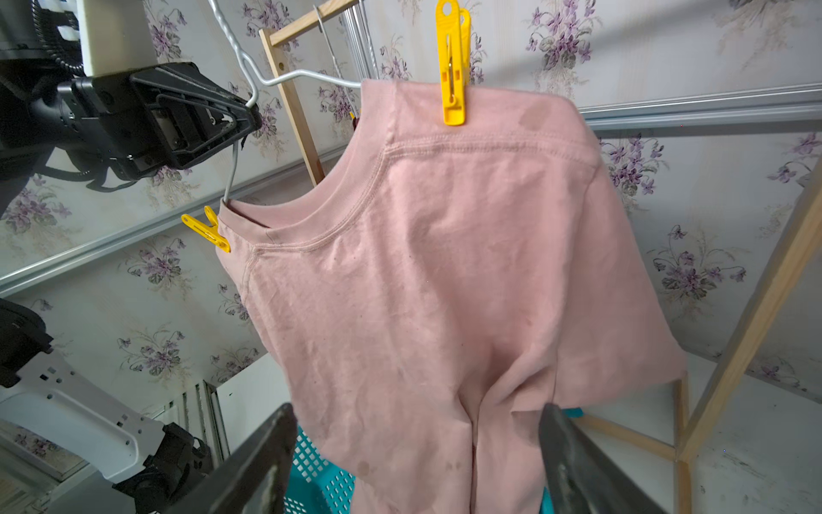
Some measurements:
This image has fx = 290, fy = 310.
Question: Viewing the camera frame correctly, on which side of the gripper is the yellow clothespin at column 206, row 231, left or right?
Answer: Left

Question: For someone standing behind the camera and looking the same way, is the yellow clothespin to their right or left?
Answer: Left

